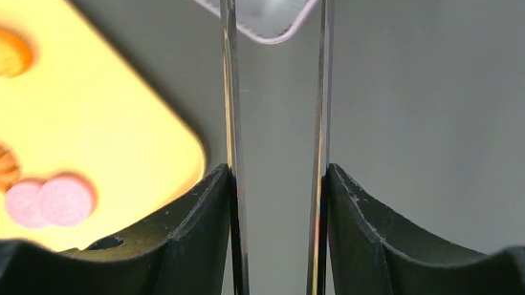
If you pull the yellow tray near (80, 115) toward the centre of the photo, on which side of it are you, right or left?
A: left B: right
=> B
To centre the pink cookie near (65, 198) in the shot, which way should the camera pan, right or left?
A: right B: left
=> B
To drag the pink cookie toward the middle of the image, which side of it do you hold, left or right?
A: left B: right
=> B
